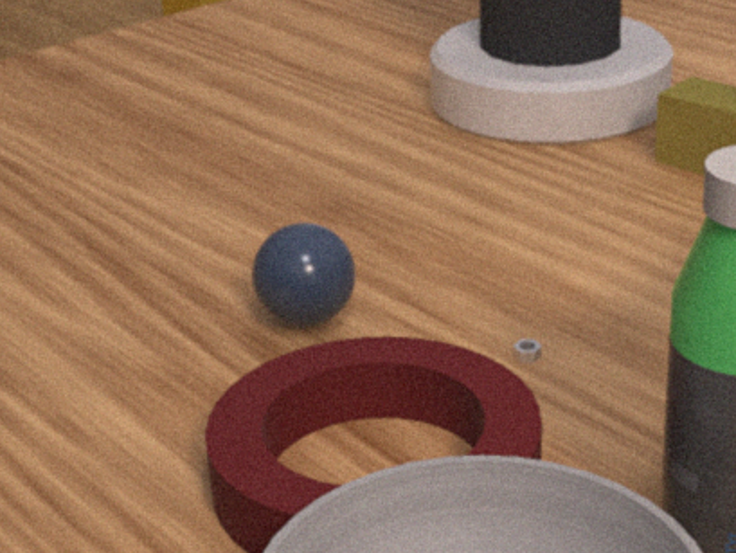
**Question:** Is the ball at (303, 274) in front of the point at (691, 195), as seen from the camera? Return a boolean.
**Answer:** True

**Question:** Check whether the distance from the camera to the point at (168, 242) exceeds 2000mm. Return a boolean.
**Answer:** False

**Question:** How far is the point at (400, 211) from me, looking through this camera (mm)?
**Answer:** Approx. 698mm

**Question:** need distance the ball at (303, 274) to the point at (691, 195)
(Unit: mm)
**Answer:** Approx. 222mm

